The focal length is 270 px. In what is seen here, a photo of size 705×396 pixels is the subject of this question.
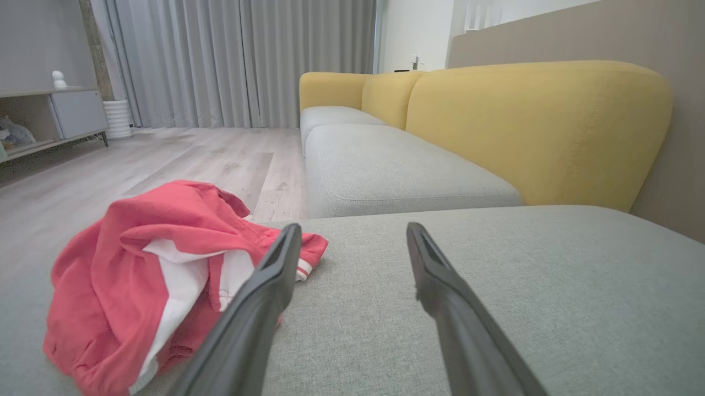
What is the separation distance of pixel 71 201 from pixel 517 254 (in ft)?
6.19

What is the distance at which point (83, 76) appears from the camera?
92.74 inches

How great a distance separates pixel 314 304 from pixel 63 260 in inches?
8.04

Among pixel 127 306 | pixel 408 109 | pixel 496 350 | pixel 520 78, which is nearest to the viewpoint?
pixel 496 350

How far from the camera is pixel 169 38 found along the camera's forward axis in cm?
286.0

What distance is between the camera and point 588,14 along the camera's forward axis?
86.3 centimetres

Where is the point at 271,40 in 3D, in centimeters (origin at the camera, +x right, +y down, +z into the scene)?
(-93.8, -196.3, 306.4)

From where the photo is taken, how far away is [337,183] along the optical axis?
0.70 metres

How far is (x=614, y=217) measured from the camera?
514 millimetres

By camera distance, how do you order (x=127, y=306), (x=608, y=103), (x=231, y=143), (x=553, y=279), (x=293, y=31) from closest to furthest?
(x=127, y=306)
(x=553, y=279)
(x=608, y=103)
(x=231, y=143)
(x=293, y=31)

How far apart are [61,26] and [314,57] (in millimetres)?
2326

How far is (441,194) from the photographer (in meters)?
0.66

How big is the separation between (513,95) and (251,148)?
2112 millimetres

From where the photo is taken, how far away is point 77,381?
15.1 cm

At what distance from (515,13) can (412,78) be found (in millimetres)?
661

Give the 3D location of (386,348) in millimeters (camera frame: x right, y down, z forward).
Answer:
(27, 114, 220)

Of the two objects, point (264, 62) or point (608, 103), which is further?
point (264, 62)

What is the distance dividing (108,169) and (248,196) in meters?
1.14

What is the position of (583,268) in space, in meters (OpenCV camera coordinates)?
(0.291, 0.074, 0.331)

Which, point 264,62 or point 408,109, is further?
point 264,62

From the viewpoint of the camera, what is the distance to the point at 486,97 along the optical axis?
3.083 feet

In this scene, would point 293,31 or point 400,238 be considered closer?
point 400,238

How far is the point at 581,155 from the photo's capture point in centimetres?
64.7
